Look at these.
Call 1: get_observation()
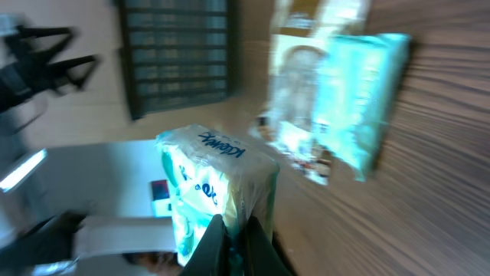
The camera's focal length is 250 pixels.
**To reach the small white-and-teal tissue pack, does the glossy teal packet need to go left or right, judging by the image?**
left

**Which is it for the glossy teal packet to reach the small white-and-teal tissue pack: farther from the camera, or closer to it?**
closer

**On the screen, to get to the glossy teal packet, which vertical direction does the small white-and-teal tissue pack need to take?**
up

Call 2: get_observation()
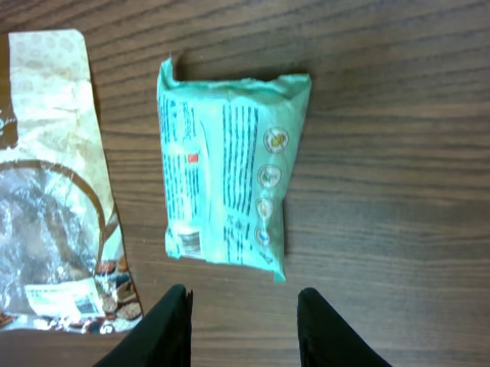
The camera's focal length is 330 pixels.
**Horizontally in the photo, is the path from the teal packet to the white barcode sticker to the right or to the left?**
left

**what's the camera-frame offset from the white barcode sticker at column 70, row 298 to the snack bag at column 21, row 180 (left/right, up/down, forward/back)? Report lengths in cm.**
0.8 to the left, 9.0 up, 4.1 back

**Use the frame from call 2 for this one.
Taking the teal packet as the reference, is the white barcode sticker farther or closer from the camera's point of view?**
farther

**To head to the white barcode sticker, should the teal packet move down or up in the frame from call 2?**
down

